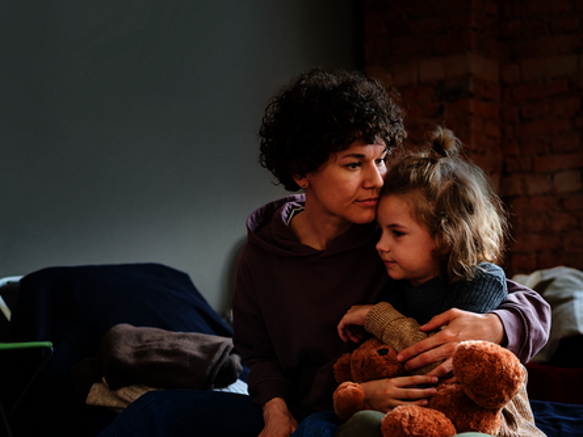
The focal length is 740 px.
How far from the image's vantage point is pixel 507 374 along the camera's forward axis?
1.18 meters

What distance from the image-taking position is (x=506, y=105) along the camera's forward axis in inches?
151

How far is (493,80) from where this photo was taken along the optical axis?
380 cm

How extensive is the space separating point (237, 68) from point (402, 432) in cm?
249

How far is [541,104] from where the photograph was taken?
378 centimetres

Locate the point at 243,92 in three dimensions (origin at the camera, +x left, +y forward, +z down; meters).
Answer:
(0.22, 3.43, -0.59)

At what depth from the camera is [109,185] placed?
2.87 meters

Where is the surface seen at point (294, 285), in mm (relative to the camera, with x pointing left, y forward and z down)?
(-7, 1617, 146)

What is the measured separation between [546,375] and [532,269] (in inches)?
54.2

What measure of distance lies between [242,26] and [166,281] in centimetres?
138

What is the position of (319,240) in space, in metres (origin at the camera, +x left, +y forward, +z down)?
(-0.06, 1.67, 0.05)

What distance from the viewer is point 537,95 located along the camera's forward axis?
3.79 meters

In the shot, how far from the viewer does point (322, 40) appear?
3857mm

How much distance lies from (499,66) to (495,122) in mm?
299

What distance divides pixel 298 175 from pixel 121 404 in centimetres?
84

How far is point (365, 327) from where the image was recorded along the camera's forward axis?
4.75 feet

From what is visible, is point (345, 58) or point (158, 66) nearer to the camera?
point (158, 66)

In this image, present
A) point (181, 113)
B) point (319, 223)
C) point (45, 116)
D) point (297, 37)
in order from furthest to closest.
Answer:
point (297, 37)
point (181, 113)
point (45, 116)
point (319, 223)

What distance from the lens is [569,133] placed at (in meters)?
3.73

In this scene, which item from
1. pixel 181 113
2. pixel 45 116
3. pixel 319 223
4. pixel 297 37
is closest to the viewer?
pixel 319 223

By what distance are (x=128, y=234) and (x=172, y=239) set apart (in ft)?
0.73

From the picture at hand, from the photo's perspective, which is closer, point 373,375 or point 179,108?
point 373,375

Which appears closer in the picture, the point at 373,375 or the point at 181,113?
the point at 373,375
